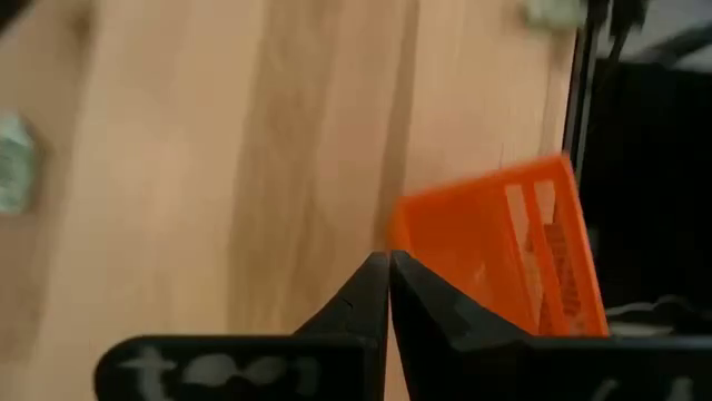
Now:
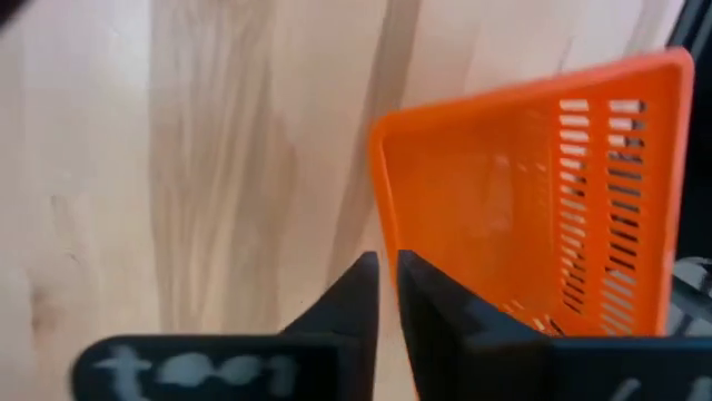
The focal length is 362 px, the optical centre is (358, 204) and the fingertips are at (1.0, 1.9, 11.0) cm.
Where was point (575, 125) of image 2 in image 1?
[517, 203]
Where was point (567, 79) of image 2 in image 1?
[502, 171]
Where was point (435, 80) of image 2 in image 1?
[422, 182]
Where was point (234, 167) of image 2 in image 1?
[289, 247]
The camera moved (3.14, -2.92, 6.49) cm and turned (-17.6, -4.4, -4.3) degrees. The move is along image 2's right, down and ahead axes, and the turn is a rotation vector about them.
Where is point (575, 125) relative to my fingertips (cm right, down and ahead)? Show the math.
Same point in image 1: (517, 203)
Lens distortion: small, but the parallax is too slight for a reliable depth
Depth by eye ≈ 16.9 cm
Right of the camera ≈ 10.3 cm
Down from the camera ≈ -3.7 cm
Offset = (right, down, depth) - fingertips = (10.3, -3.7, 16.9) - (1.0, 1.9, 11.0) = (9.3, -5.6, 5.9) cm
Between the fingers? no
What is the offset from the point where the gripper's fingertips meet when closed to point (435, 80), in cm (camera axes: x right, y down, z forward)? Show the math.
Same point in image 1: (422, 182)
Lens distortion: small
Without the rotation = (422, 182) rotated by (17.6, 4.4, 4.3) degrees = (463, 70)
Disparity in x = 463 - 435 = 28 px
Pixels from centre = 463 - 358 = 105 px
Depth = (focal length * move right - pixels from centre * move ahead) / disparity = (362 * 3.14 - 105 * 6.49) / 28 = (1136.68 - 681.45) / 28 = 455.23 / 28 = 16.3 cm
Right of the camera = (x - centre x) * depth / focal length = (435 - 358) * 16.3 / 362 = 3.5 cm
Down from the camera = (y - centre y) * depth / focal length = (80 - 204) * 16.3 / 362 = -5.6 cm
Offset = (right, down, depth) - fingertips = (3.5, -5.6, 16.3) - (1.0, 1.9, 11.0) = (2.5, -7.5, 5.3) cm
Between the fingers? no
